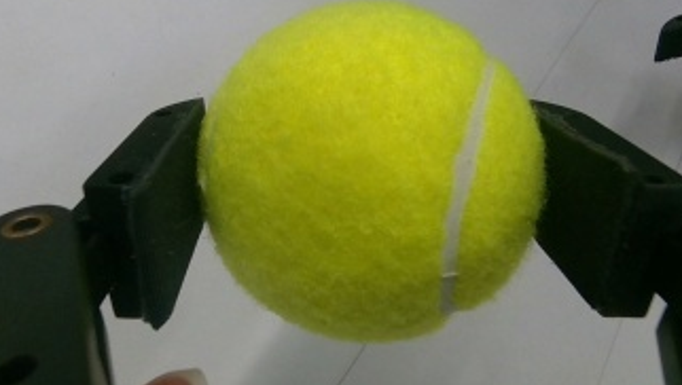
Query: Say the depth of the point at [168, 343]. Give it in centimetres.
Result: 18.1 cm
Query: distance from camera to the point at [422, 140]? Give it in centimetres.
Result: 7.8 cm
Query: What's the distance from my viewpoint to the point at [608, 309]? Give it in centimetres.
Result: 8.5 cm
Query: I'd like the distance from the camera to the point at [625, 199]. Give it in centimetres.
Result: 7.8 cm
Query: If I drew a straight line from the point at [625, 199] to the point at [276, 227], how long would it be? Give it in centimetres.
Result: 6.0 cm
Query: How far is the point at [608, 309] from the point at [168, 343]? Give it in centimetres.
Result: 15.6 cm
Query: Camera-to-point at [276, 227] range? Give it in centimetres.
Result: 8.3 cm
